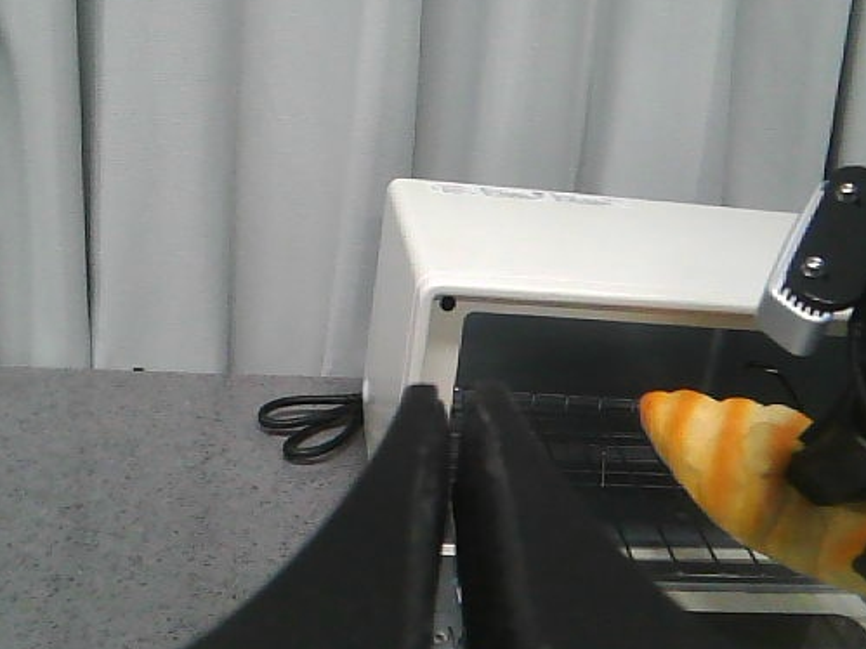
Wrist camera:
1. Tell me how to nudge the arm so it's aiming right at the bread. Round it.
12 centimetres right, 16 centimetres down
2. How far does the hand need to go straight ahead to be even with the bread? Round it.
22 centimetres
